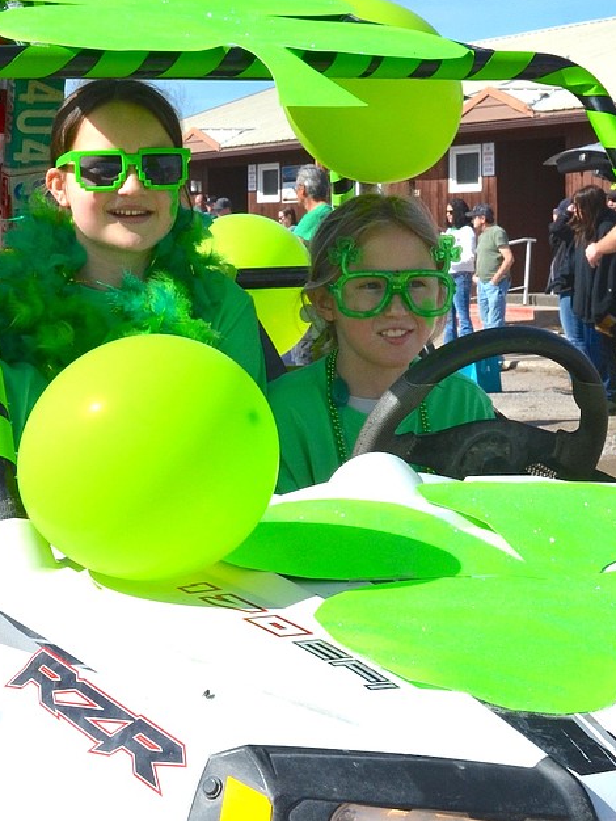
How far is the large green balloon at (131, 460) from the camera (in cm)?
181.7
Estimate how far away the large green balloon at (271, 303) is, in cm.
419.9
